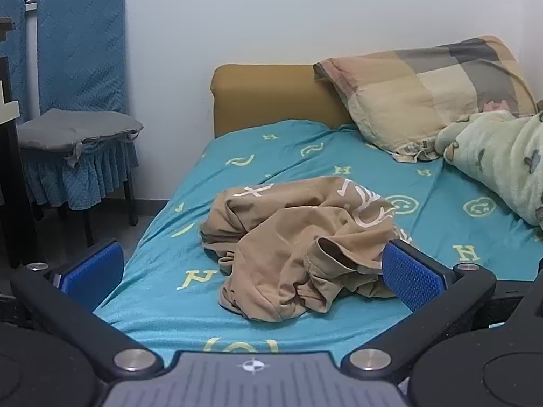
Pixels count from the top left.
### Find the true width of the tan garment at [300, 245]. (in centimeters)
Close to 22.8 centimeters.

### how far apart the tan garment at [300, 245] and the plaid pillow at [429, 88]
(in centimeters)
It's about 80.6 centimeters.

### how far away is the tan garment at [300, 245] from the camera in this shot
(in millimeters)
Maybe 432 millimeters.

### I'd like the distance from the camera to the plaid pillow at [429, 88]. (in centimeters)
That's 104.8 centimeters.

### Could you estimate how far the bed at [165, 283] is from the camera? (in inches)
Close to 19.1 inches.

